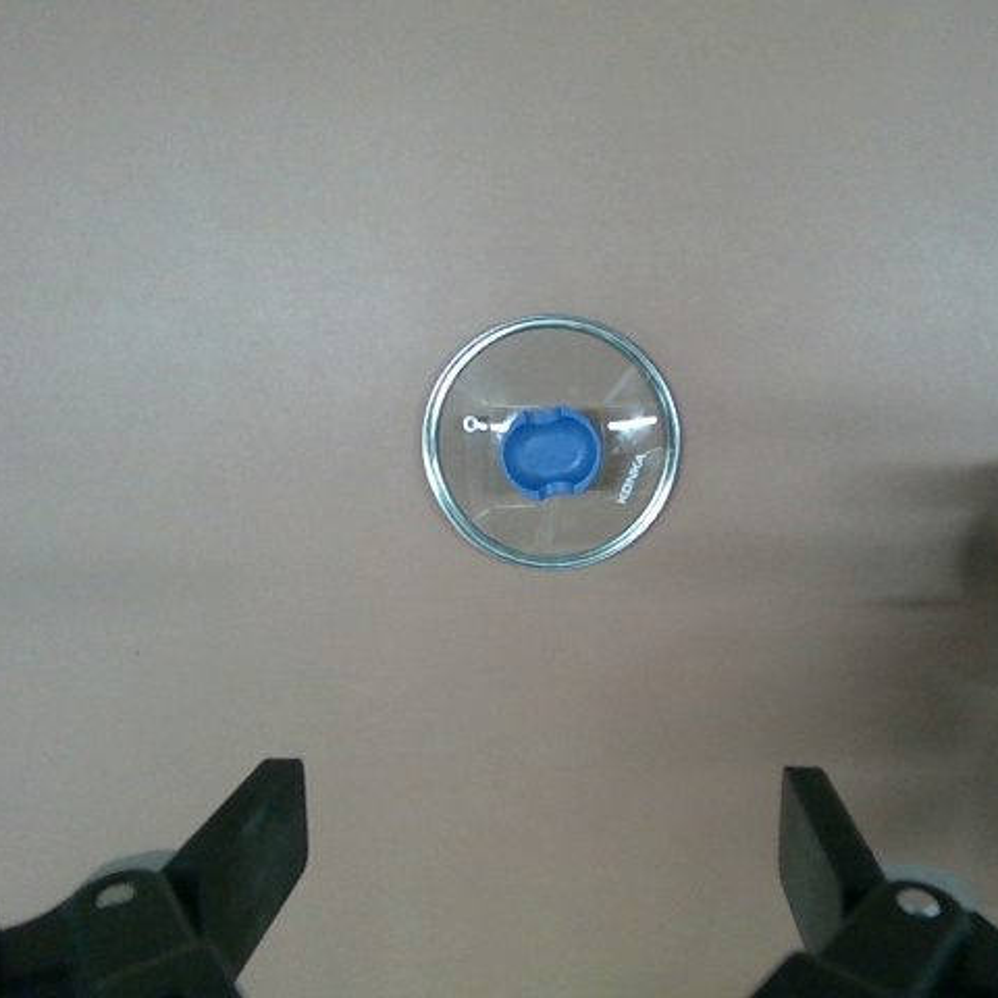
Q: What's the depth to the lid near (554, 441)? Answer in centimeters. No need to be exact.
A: That's 49 cm.
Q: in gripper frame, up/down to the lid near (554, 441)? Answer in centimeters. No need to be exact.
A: Around 7 cm up, I think.
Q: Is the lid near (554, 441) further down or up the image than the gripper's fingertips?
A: The lid near (554, 441) is further up in the image.
